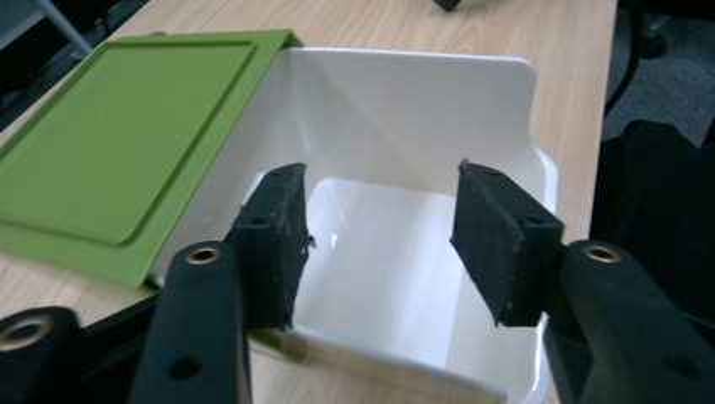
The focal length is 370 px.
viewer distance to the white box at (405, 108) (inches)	8
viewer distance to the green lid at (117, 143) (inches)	6
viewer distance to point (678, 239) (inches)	8
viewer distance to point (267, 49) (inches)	7
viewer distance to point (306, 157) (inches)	10
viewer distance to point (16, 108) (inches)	65
